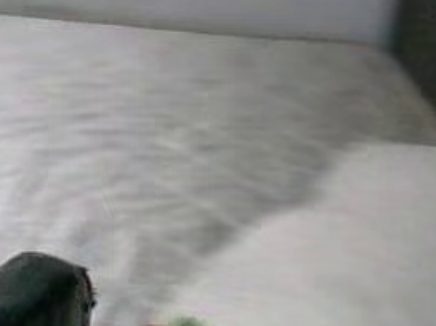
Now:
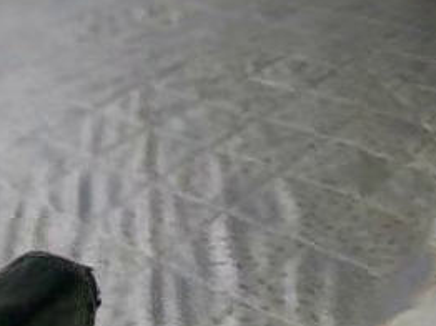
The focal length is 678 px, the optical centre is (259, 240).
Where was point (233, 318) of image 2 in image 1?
out of view
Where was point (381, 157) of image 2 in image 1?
[230, 224]
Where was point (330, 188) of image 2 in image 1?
[170, 244]
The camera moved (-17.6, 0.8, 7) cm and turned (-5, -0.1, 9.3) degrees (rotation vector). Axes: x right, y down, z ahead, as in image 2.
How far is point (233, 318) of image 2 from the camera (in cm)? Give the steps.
Match in image 1: out of view, so can't triangulate
Depth ≈ 55.4 cm
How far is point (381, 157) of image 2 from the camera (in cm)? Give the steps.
Match in image 1: (230, 224)
Lens distortion: small
Corrected for the turn = (230, 224) rotated by (5, 0.1, -9.3) degrees = (224, 170)
Shift in x = 224 − 381 = -157 px
Pixels from centre = 224 − 259 = -35 px
Depth = (focal length × move right − pixels from centre × move ahead) ÷ shift = (678 × (-17.6) − (-35) × 7) ÷ (-157) = (-11932.8 − (-245)) ÷ (-157) = -11687.8 ÷ (-157) = 74.4 cm
